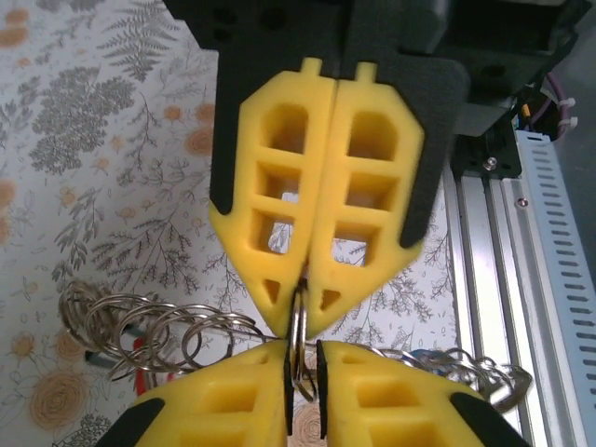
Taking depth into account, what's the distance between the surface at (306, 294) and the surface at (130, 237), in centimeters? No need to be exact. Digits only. 29
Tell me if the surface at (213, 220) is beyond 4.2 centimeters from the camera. yes
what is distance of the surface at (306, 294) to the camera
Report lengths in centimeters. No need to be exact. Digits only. 9
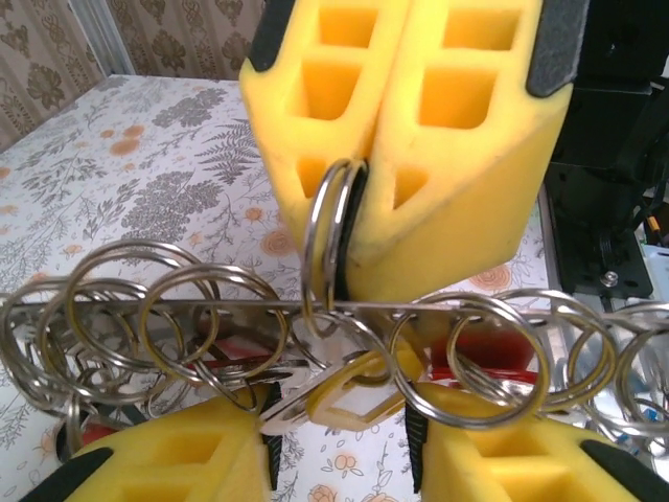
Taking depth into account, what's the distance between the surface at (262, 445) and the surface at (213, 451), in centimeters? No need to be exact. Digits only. 1
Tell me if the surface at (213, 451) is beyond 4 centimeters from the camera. yes
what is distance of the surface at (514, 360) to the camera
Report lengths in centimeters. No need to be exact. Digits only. 7
